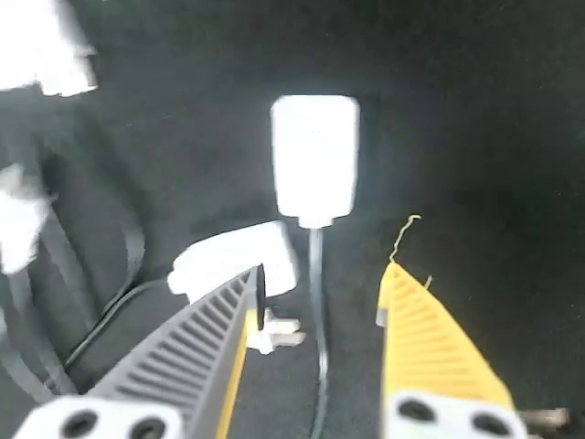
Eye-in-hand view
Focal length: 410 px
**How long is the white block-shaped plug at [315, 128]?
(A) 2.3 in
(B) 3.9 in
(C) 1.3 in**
(A) 2.3 in

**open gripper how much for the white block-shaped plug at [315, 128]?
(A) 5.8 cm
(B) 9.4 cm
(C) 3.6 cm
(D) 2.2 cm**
(C) 3.6 cm

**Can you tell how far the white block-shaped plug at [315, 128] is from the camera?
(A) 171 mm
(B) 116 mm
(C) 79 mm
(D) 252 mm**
(A) 171 mm

